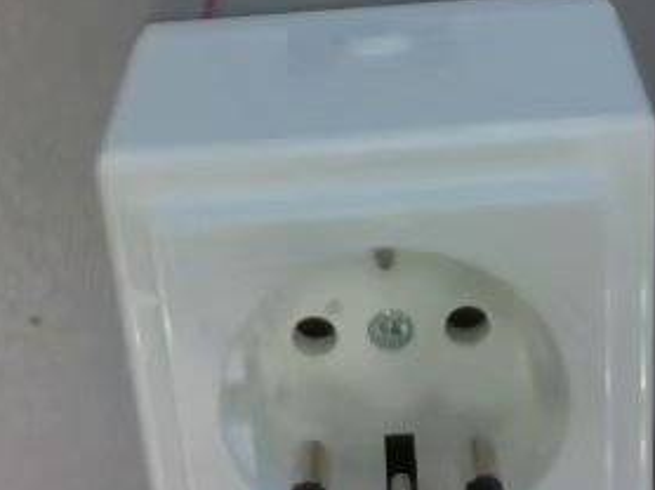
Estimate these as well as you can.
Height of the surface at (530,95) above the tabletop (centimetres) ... 3.8
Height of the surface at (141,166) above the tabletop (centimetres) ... 4.7
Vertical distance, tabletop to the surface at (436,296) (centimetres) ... 3.5
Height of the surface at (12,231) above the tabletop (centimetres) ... 0.0
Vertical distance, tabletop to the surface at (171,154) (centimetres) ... 4.6
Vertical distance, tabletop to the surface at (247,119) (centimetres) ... 3.8
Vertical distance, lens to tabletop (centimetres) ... 18.8
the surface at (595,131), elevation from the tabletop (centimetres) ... 4.7
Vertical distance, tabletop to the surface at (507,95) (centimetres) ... 3.8
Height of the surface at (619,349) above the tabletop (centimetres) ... 5.0
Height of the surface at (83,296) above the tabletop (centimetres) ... 0.0
